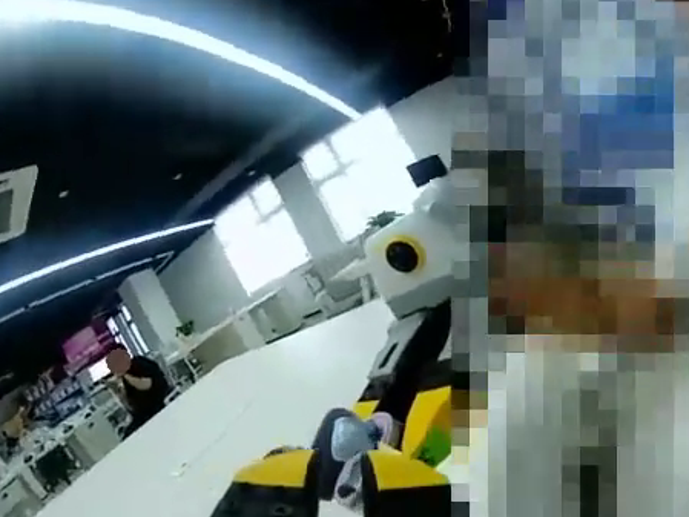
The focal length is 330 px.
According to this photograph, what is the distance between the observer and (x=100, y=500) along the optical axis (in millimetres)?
393

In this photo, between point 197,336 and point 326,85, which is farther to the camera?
point 197,336

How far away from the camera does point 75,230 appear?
2.634m

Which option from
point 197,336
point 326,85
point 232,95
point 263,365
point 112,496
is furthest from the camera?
point 197,336

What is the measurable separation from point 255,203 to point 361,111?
223.7 centimetres

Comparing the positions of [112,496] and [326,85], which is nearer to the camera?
[112,496]

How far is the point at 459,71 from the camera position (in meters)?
3.869

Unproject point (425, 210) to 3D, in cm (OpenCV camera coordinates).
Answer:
(5.2, -3.1, 20.3)

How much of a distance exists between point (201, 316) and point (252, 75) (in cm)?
458.3

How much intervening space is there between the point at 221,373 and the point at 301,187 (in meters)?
4.112

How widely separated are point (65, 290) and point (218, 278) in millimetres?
2818

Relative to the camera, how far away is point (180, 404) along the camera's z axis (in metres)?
0.933

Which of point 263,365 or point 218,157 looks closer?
point 263,365

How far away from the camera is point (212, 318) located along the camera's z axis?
18.234 feet

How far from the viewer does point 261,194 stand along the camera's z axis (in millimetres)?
5105

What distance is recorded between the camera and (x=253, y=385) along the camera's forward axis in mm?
765

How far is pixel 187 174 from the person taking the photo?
3.461 m

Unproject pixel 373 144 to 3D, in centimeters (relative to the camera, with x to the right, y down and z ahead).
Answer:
(42.2, -165.8, 449.4)

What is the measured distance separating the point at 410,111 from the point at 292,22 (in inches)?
99.78

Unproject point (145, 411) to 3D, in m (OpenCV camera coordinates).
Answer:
(-1.638, 1.200, 2.046)

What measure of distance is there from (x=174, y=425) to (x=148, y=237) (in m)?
4.330

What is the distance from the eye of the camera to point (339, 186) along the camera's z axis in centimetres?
474.1

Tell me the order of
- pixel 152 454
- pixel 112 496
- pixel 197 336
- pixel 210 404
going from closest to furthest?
1. pixel 112 496
2. pixel 152 454
3. pixel 210 404
4. pixel 197 336
